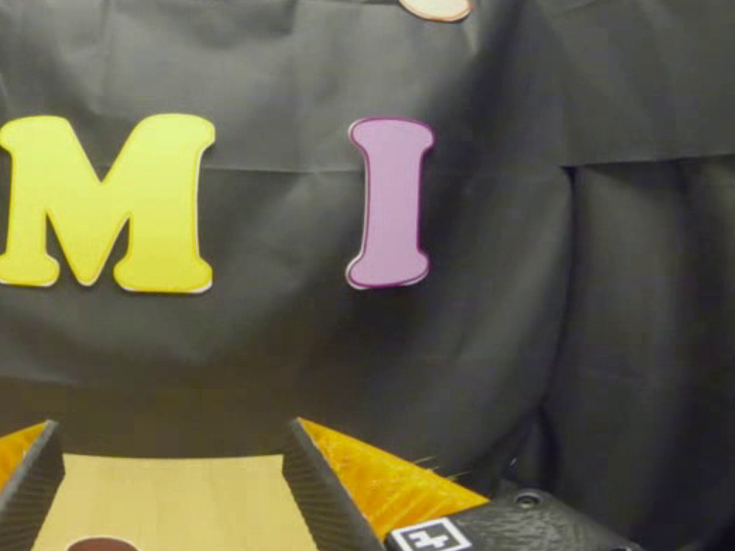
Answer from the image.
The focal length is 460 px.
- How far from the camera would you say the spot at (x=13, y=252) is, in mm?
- The z-distance from the camera to the spot at (x=13, y=252) is 522 millimeters.
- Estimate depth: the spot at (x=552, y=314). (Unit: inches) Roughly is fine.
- From where the picture was taken, the spot at (x=552, y=314) is about 35 inches away.
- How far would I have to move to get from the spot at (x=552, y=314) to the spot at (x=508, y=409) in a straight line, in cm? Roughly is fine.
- The spot at (x=552, y=314) and the spot at (x=508, y=409) sit about 22 centimeters from each other.
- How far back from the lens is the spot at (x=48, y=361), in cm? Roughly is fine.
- From the viewpoint of this photo, the spot at (x=48, y=361) is 55 centimeters away.
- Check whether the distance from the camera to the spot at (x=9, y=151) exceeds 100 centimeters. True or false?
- false
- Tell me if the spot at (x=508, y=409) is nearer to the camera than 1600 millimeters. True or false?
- true
